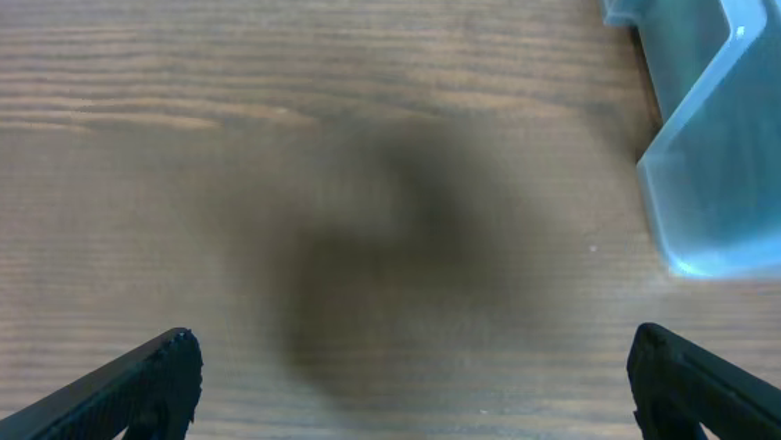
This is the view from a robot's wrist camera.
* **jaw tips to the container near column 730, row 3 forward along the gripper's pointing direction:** 12 cm
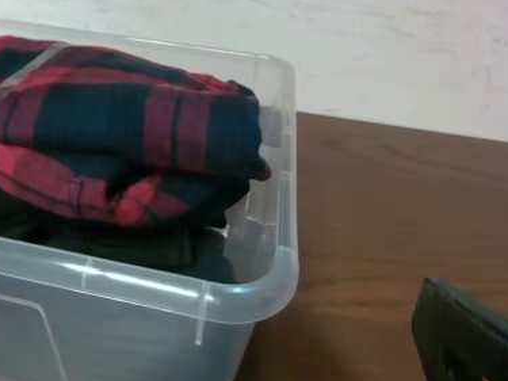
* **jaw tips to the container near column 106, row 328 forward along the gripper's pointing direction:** 7 cm
